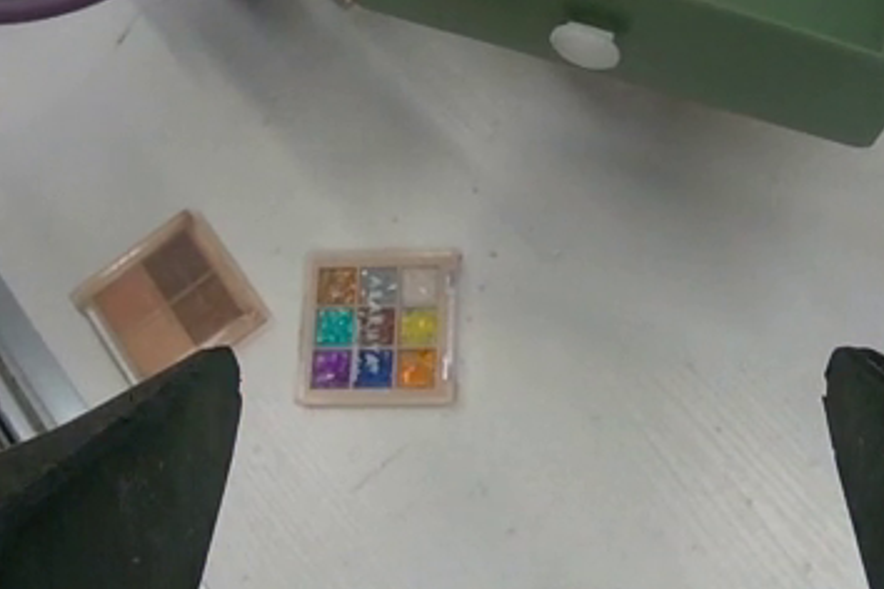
to reach the multicolour palette located at [380, 310] do the jaws go right? Write 1 for yes and 0 for no. 0
Give the along-axis distance from the fingertip plane to the multicolour palette located at [380, 310]. (in centimetres) 18.4 cm
Should the end effector go left or right so it's aligned with the small green drawer knob? Right
I need the approach-axis distance from the fingertips to the small green drawer knob. (in centimetres) 14.7 cm
